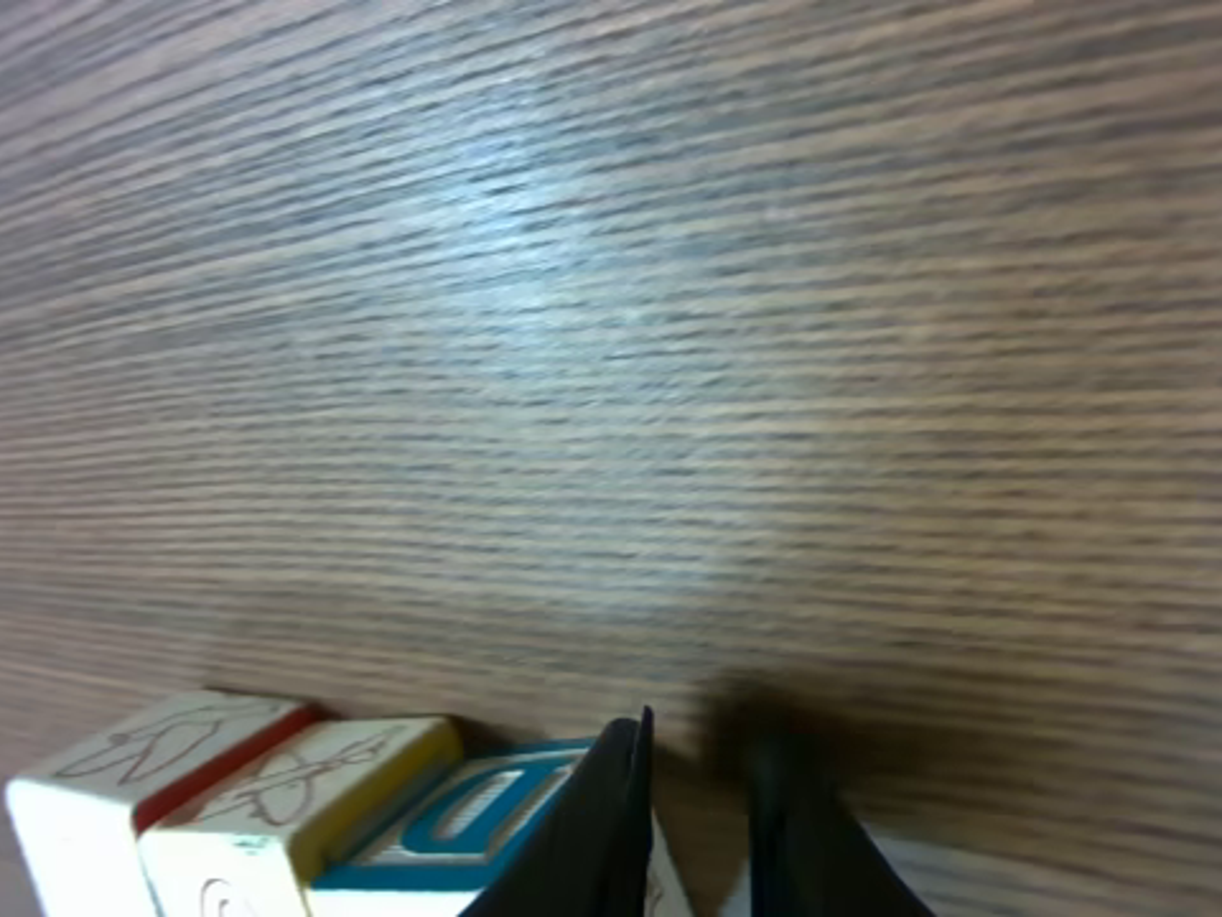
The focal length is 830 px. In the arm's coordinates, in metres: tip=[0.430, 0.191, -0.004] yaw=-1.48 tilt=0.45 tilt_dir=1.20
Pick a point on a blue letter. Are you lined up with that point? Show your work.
Blue letter: pixel (474, 821)
Where the gripper would land: (722, 727)
Offset right in the image ≈ -0.026 m
Offset up in the image ≈ -0.011 m
Image right, in the arm's axes = (cos(yaw), sin(yaw)) = (cos(-1.48), sin(-1.48)) = (0.091, -0.996)
Image up, in the arm's axes = (-sin(yaw), cos(yaw)) = (0.996, 0.091)
Move = offset right × image right + offset up × image up = -0.026 × (0.091, -0.996) + (-0.011) × (0.996, 0.091) = (-0.013, 0.025) m
Target = tip + move = (0.430, 0.191) + (-0.013, 0.025) = (0.417, 0.216) m
Length of the move = √((-0.013)² + 0.025²) = 0.028 m
Lined up (within 0.02 m)? 0.028 ≥ 0.02, so no
